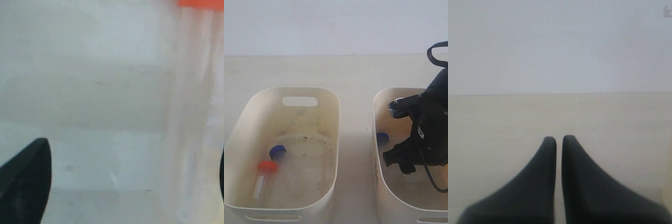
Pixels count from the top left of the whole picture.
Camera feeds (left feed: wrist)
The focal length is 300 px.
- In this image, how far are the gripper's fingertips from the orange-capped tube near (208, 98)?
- 5.0 cm.
